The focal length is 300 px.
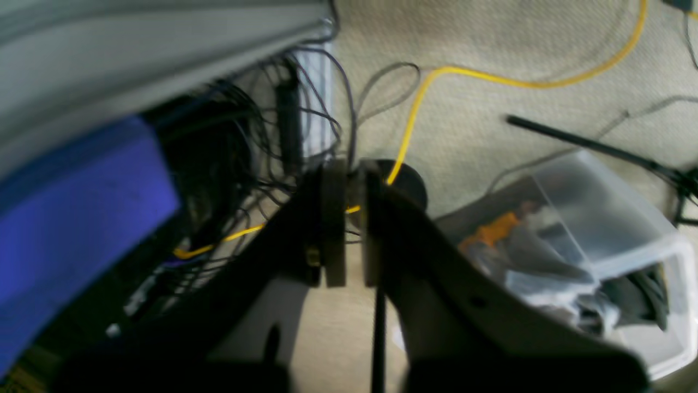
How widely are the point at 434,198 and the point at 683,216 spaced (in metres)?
0.59

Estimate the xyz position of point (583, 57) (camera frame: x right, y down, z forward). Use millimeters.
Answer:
(444, -264, 560)

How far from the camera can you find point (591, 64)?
56.5 centimetres

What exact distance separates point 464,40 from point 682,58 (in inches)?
15.84

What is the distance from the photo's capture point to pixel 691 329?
516 millimetres

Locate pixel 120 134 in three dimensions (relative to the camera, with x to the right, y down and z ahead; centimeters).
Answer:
(-9.8, -2.7, 12.7)

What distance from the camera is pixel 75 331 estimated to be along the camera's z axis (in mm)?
358

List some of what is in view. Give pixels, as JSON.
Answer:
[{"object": "clear plastic bin", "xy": [600, 262]}, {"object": "yellow cable", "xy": [491, 77]}]

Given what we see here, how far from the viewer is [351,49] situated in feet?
1.96

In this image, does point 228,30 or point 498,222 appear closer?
point 228,30

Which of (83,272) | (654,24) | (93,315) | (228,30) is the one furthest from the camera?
(654,24)

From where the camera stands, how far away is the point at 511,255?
0.57 m

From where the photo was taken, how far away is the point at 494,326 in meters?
0.05

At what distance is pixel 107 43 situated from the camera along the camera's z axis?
128mm

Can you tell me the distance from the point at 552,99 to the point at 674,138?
28.3 centimetres

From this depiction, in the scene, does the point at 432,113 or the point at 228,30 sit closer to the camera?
the point at 228,30

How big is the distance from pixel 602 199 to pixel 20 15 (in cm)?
72.0

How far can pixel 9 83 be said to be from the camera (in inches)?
3.78
